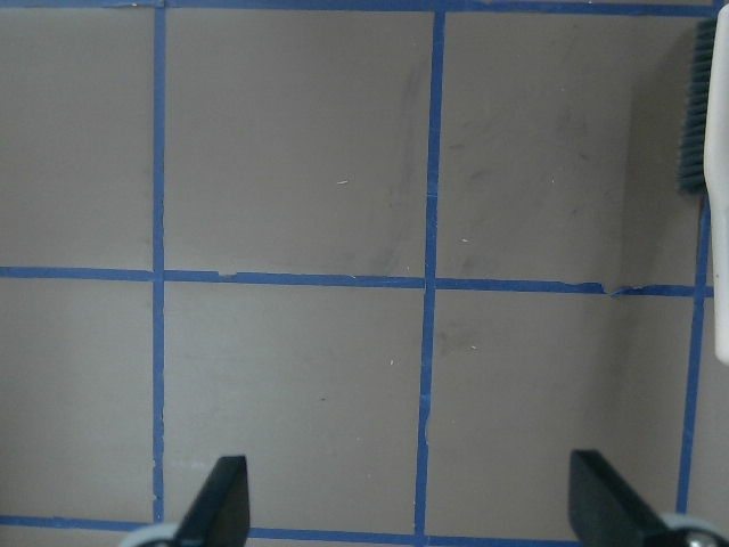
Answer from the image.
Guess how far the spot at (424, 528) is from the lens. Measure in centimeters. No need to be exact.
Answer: Maybe 49 cm.
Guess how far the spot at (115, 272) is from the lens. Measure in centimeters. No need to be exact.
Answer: Maybe 48 cm.
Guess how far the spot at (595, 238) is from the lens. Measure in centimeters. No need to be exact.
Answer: Maybe 46 cm.
